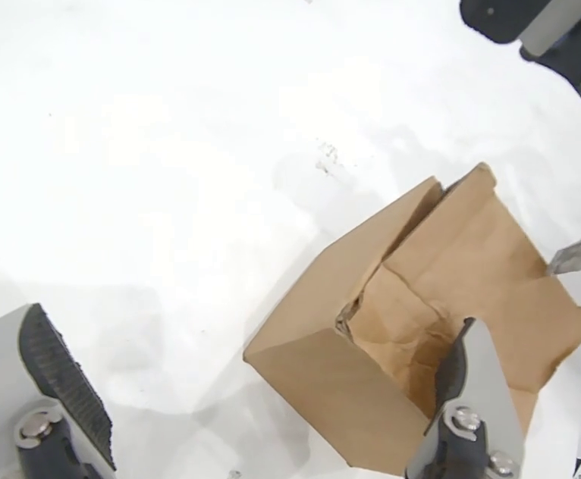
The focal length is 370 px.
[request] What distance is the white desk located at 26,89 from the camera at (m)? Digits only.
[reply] 0.166
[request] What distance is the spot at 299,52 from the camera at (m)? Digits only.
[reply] 0.269
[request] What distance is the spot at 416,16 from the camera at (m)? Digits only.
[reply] 0.371
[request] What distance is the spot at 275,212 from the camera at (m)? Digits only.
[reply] 0.206
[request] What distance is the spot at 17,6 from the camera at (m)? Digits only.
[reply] 0.181
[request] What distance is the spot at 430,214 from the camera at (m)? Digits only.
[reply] 0.128
